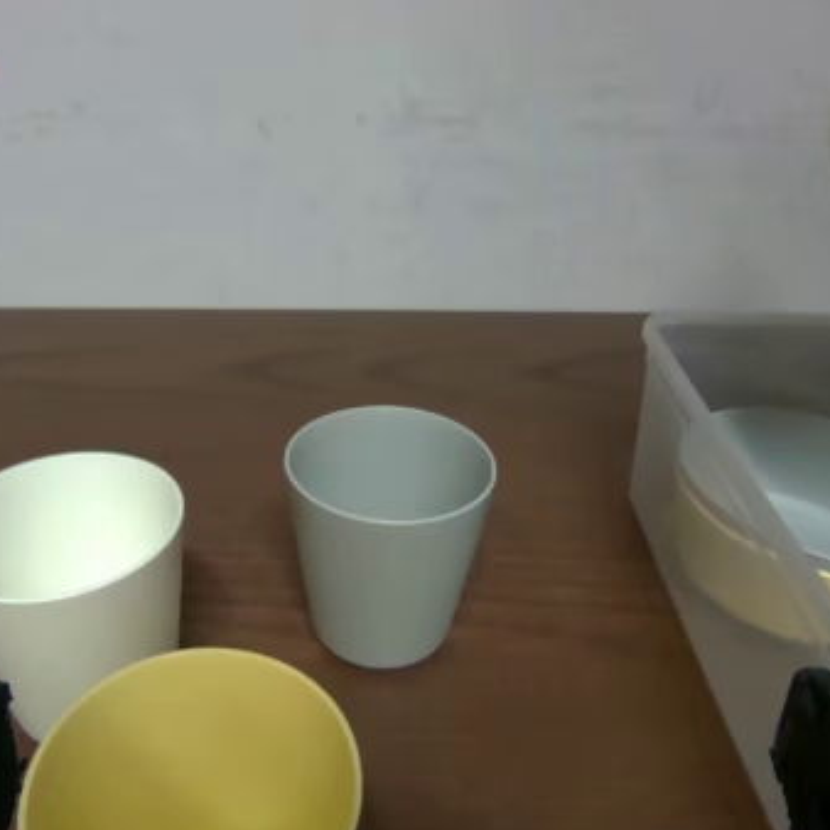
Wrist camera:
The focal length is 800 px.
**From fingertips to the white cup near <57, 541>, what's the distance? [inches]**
9.1 inches

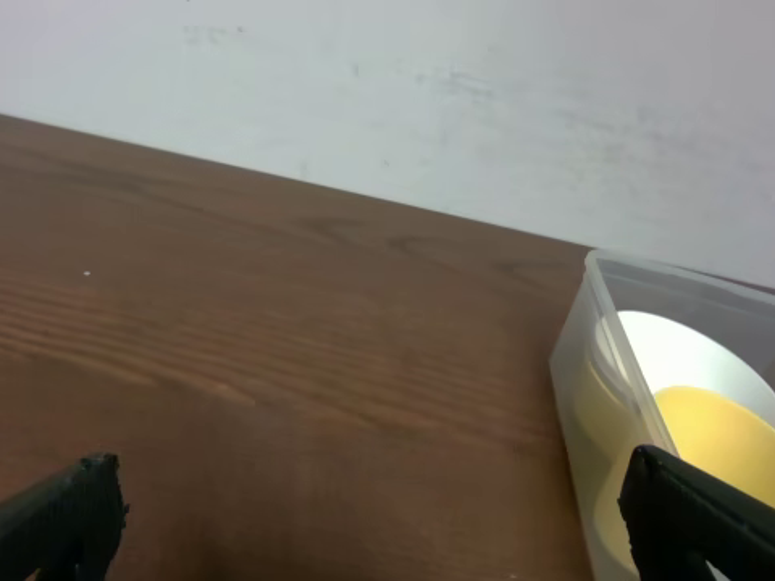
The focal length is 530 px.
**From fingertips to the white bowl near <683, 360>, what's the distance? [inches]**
14.2 inches

